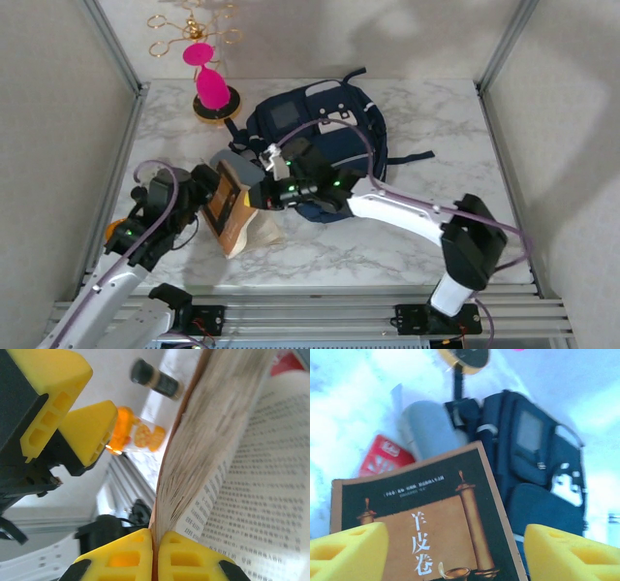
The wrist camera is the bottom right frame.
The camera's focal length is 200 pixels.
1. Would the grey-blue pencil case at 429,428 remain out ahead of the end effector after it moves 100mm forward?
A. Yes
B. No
A
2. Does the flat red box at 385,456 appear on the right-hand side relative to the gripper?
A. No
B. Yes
A
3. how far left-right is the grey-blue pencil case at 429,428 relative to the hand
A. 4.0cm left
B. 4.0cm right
A
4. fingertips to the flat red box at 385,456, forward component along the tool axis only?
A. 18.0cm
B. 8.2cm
A
